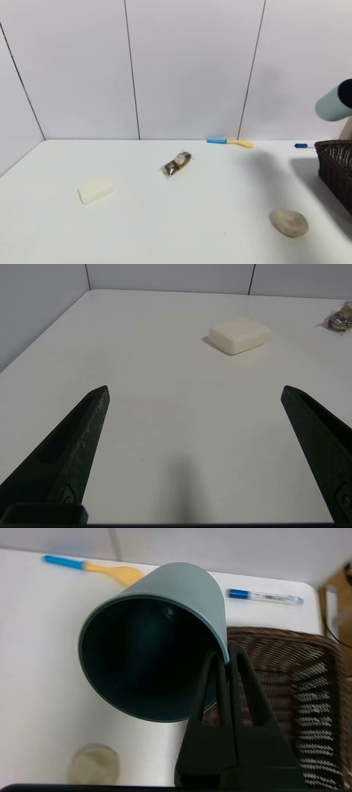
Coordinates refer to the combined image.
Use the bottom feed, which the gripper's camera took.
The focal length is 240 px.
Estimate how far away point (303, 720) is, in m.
0.409
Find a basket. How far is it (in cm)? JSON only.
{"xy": [296, 648], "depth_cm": 39.8}
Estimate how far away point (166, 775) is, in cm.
37.1
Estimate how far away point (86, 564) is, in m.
0.440
